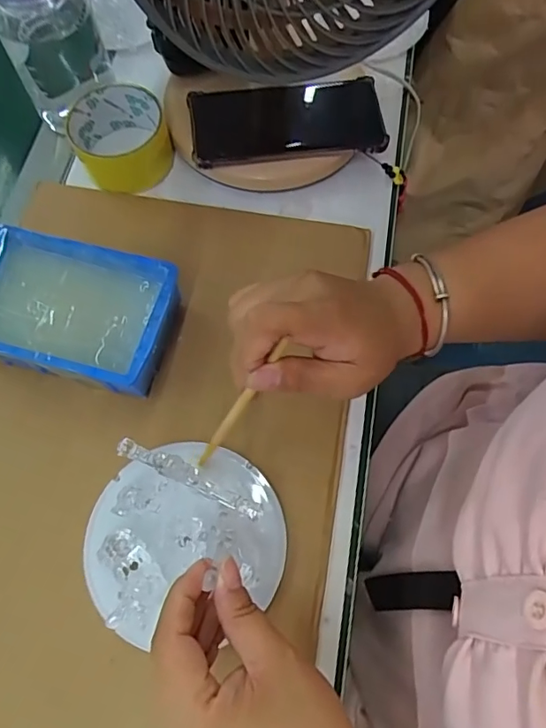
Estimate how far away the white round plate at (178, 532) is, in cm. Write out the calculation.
Edges: (144, 448), (144, 651)
Actual size ~ 13.4 cm
Size in the image = 651 - 448 = 203 px
Focal length ~ 520 px
Depth = focal length * actual size / size in the image = 520 * 13.4 / 203 = 34.3 cm
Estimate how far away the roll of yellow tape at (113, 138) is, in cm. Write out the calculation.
Edges: (119, 83), (119, 193)
Actual size ~ 9.7 cm
Size in the image = 193 - 83 = 110 px
Depth = focal length * actual size / size in the image = 520 * 9.7 / 110 = 45.9 cm
